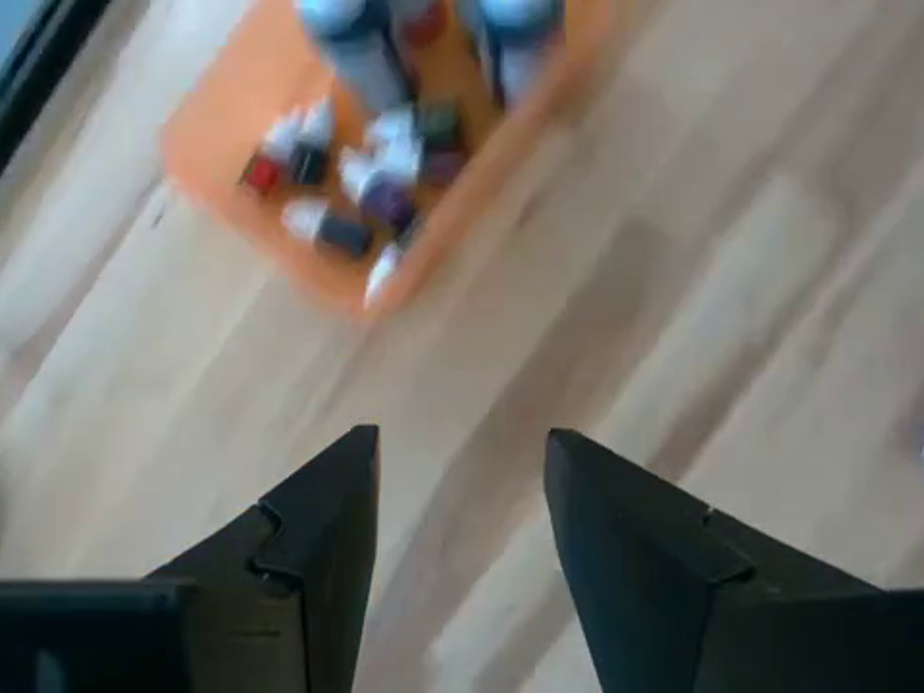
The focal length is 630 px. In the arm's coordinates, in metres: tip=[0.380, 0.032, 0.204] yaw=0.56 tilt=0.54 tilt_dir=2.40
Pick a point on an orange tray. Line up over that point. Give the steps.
Orange tray: pixel (268, 76)
Going straight down, the gripper lands at: (505, 461)
Error right in the picture ≈ -0.109 m
Error up in the picture ≈ 0.189 m
Picture right, in the arm's axes = (cos(yaw), sin(yaw)) = (cos(0.56), sin(0.56)) = (0.847, 0.531)
Picture up, in the arm's axes = (-sin(yaw), cos(yaw)) = (-0.531, 0.847)
Move = error right × picture right + error up × picture up = -0.109 × (0.847, 0.531) + 0.189 × (-0.531, 0.847) = (-0.193, 0.102) m
Goal = tip + move = (0.380, 0.032) + (-0.193, 0.102) = (0.187, 0.134) m
Distance to move = √((-0.193)² + 0.102²) = 0.218 m
Already lined up (within 0.02 m)? 0.218 ≥ 0.02, so no
